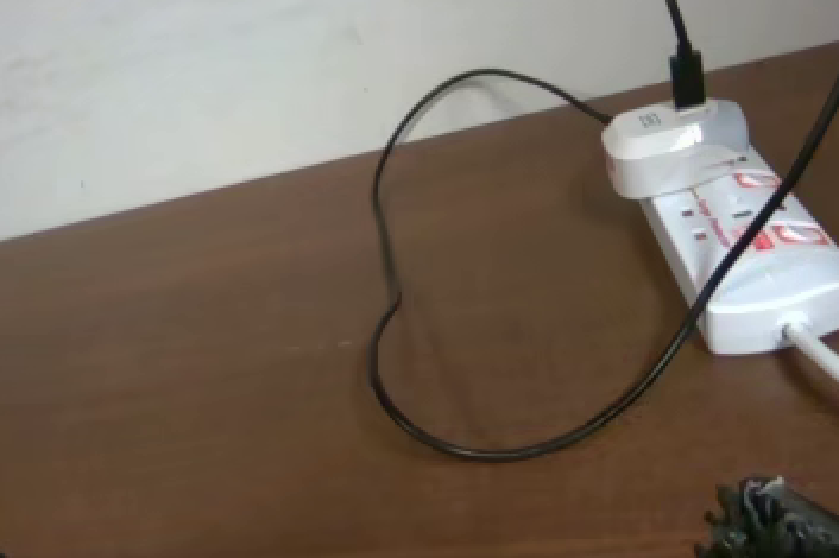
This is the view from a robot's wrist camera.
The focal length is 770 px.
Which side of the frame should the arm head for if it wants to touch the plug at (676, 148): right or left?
Right

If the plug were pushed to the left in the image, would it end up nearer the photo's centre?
Yes

